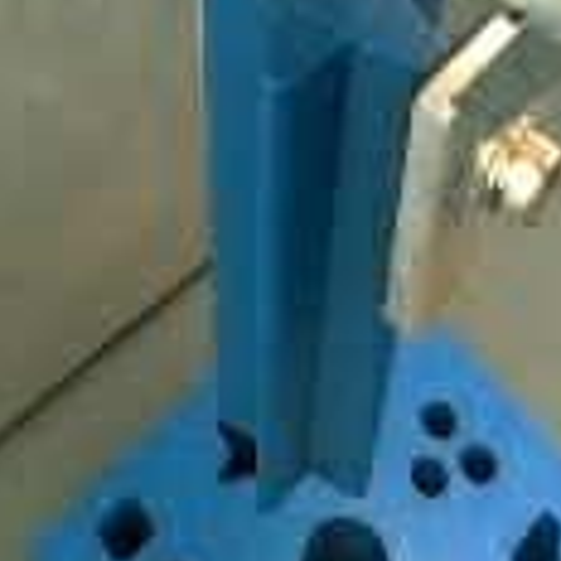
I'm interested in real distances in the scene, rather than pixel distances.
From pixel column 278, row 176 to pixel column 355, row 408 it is 2.0 inches.
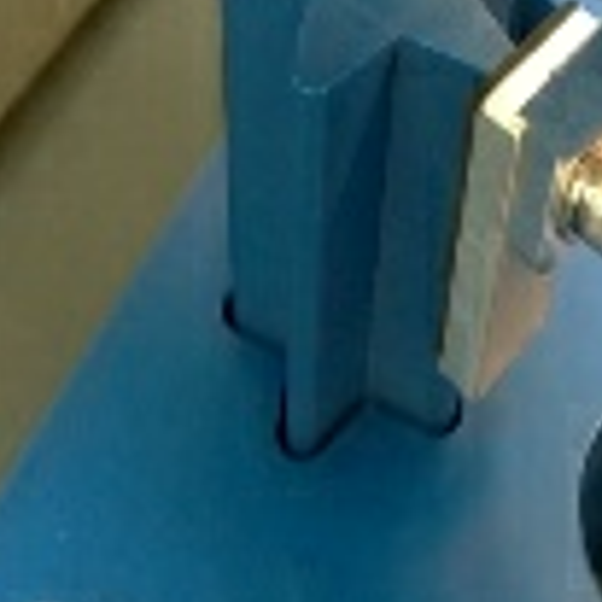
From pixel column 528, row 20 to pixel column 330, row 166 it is 4.5 inches.
